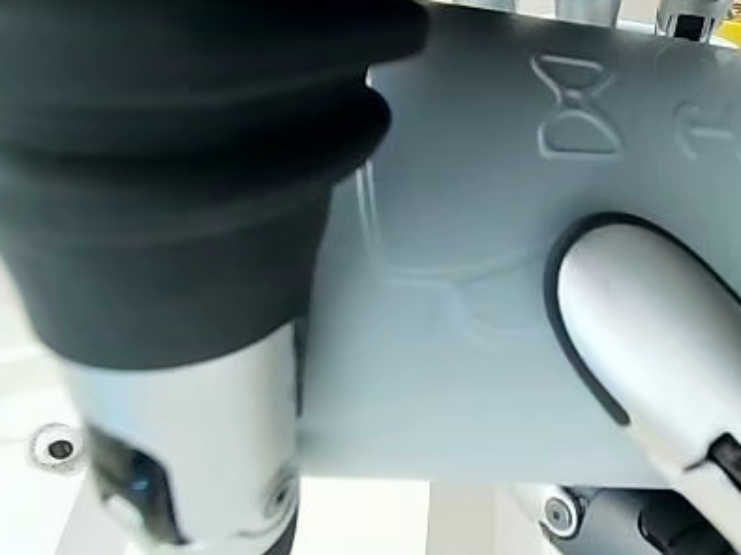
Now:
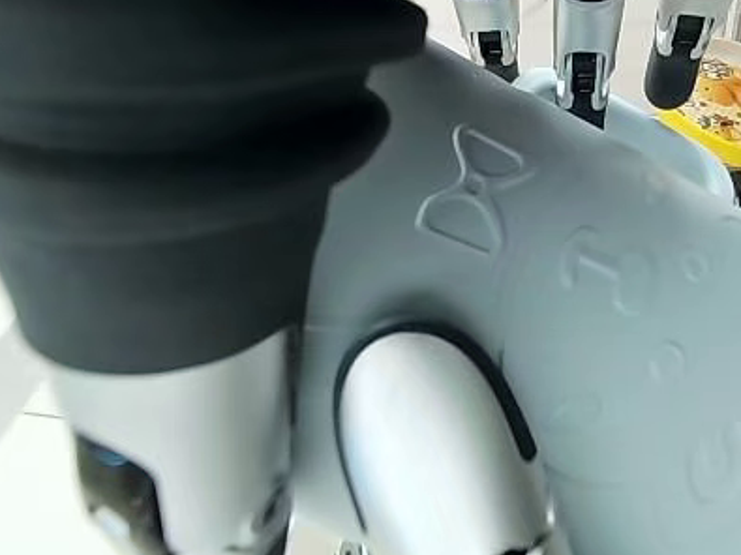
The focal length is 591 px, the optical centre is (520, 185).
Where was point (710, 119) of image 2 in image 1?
[733, 9]
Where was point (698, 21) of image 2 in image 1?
on the gripper
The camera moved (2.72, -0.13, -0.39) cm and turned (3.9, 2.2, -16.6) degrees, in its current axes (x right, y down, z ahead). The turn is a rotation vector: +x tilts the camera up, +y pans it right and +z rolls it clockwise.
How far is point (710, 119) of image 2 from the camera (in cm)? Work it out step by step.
Same point in image 1: (733, 9)
Lens distortion: small
Corrected for the turn = (733, 9) rotated by (-3.9, -2.2, 16.6) degrees = (740, 116)
Parallax in x = 740 - 710 = 30 px
Pixels from centre = 740 - 520 = 220 px
Depth = (focal length × move right - pixels from centre × move ahead) / parallax = (591 × 2.72 - 220 × (-0.39)) / 30 = (1607.52 - (-85.8)) / 30 = 1693.32 / 30 = 56.4 cm
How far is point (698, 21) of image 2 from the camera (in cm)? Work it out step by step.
Same point in image 1: it moves with the camera, so can't triangulate
Depth ≈ 14.6 cm
